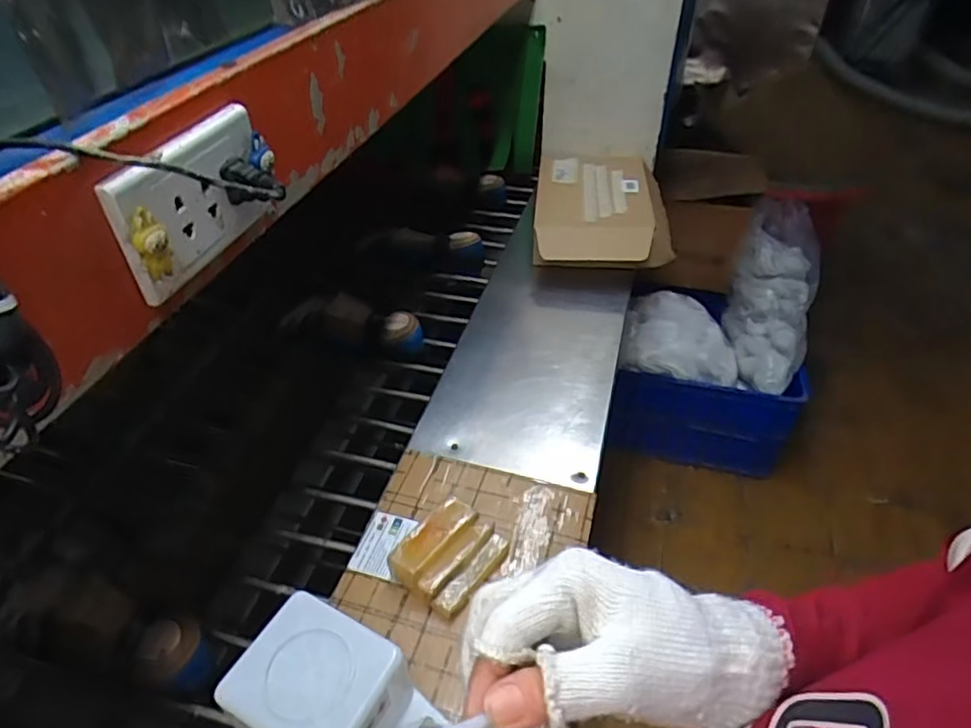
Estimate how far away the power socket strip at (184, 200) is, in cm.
34.6
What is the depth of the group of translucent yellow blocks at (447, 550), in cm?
60.6
